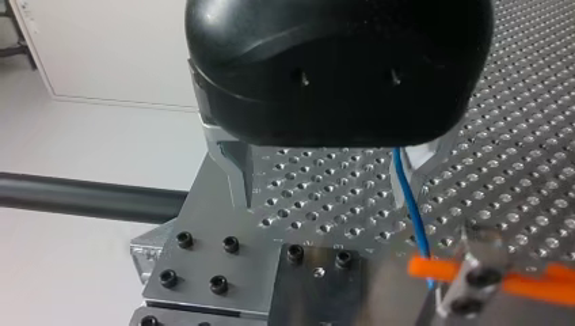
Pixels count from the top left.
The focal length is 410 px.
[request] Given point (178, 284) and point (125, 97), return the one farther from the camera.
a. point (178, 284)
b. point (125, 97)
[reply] b
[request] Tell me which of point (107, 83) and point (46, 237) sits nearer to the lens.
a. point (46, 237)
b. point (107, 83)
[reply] a
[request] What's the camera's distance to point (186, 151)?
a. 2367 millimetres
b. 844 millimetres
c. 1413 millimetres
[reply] c
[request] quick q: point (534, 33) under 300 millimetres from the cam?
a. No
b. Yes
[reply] a
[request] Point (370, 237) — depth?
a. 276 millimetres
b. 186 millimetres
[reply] a
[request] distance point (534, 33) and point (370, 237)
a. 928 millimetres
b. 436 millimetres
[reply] b
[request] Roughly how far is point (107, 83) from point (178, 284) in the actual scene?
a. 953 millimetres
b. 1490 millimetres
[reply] b
